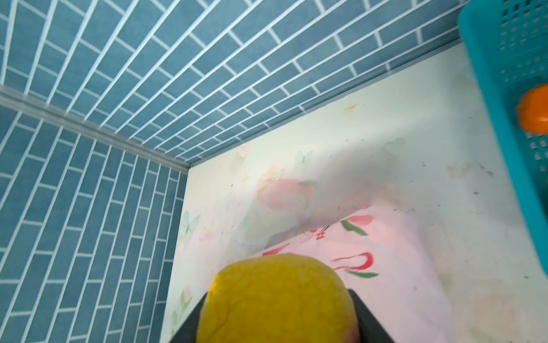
Q1. Which has the lower depth value, the yellow fruit seen at (277, 310) or the surface at (509, 126)?
A1. The yellow fruit seen at (277, 310).

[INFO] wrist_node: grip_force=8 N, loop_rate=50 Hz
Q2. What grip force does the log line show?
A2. 8 N

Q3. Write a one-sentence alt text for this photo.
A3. A yellow object held by a gripper above a pink bag on a pale floral surface, with blue tiled walls behind.

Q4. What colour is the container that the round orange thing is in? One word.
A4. Teal

Q5. Let me know the depth of the basket seen at (497, 108). Roughly is fine.
A5. About 244 mm.

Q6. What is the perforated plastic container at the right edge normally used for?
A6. Holding or carrying items

Q7. If you stretched a string from the yellow fruit seen at (277, 310) straight to the basket seen at (497, 108), how long would it be? Roughly is fine.
A7. About 326 mm.

